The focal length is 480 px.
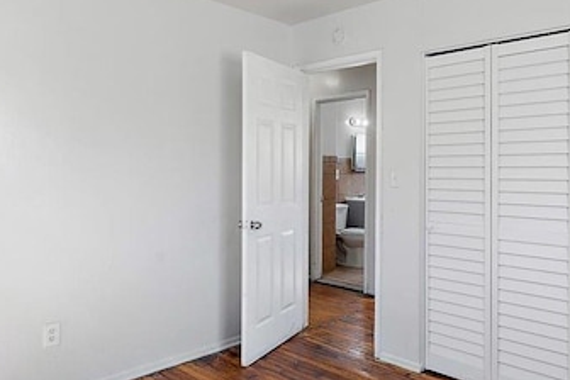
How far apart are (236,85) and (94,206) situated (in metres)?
1.30

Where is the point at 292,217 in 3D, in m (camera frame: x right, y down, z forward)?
(0.07, 0.21, 3.63)

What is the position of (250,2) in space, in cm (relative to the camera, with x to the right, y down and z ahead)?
(-23, -132, 335)

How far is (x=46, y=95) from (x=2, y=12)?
0.44m

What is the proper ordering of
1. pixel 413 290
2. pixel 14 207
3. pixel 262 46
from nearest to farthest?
pixel 14 207
pixel 413 290
pixel 262 46

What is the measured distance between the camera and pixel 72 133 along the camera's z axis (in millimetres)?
2770

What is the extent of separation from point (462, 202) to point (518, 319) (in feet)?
2.39

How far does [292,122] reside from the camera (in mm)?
3593

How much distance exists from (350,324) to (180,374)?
4.78 ft

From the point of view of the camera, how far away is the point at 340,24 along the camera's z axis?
136 inches

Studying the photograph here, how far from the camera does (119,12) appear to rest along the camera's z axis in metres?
2.92

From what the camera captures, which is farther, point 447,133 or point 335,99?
point 335,99

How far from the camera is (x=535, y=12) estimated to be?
2429 millimetres

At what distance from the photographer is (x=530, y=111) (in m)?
2.50

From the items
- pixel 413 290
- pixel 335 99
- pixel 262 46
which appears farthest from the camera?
pixel 335 99

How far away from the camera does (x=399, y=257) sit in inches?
123

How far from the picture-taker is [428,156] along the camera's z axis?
9.75ft

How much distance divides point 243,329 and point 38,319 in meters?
1.14

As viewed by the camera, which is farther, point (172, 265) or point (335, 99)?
point (335, 99)

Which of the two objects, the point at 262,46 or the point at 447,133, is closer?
the point at 447,133

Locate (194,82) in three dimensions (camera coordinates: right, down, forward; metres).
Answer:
(-0.60, -0.73, 3.28)

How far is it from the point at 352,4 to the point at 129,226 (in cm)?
209

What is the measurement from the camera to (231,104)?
11.4ft
